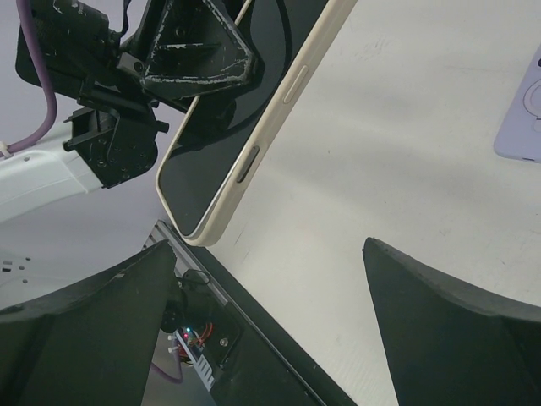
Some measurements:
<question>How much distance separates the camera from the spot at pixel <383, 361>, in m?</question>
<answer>About 0.383 m</answer>
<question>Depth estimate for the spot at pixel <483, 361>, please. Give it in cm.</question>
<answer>About 6.6 cm</answer>
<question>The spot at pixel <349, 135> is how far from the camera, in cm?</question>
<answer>About 53.0 cm</answer>
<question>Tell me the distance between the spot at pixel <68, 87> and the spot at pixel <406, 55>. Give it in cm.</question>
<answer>About 47.0 cm</answer>
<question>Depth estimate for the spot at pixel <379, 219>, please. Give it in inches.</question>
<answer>About 17.6 in</answer>
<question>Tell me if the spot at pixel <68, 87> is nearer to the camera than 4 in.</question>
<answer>No</answer>
